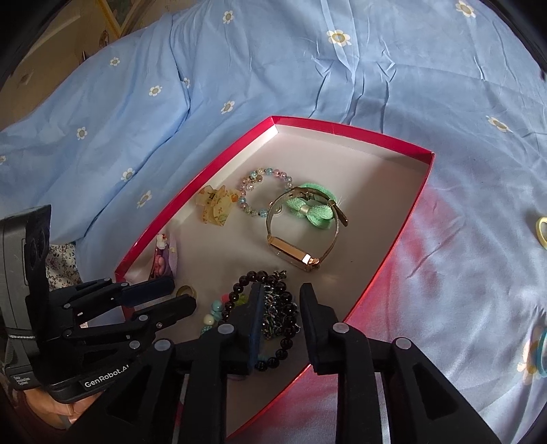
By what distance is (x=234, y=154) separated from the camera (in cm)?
24.5

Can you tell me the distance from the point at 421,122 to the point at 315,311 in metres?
0.261

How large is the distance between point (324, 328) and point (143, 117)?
759mm

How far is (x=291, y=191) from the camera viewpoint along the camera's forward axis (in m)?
0.167

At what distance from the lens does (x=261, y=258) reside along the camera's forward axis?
0.167 m

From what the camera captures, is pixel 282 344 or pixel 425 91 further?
pixel 425 91

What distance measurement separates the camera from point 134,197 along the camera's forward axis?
1.307 ft

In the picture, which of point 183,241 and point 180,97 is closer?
point 183,241

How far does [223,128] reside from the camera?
0.397 meters

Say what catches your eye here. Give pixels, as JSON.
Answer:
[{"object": "dark bead bracelet", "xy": [285, 311]}, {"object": "teal ring", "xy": [540, 347]}, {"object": "box", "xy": [403, 219]}]

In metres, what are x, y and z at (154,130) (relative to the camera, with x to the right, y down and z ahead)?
(-0.392, -0.329, 0.526)

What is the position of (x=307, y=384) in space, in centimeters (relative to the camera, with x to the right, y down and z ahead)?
(1.7, 9.0, 10.1)

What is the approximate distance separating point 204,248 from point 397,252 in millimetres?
168

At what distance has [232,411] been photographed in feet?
0.333

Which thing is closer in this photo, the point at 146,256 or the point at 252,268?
the point at 252,268

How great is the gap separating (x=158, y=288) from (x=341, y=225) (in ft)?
0.548

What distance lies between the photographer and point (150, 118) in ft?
1.698

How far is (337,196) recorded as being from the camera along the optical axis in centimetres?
17.8
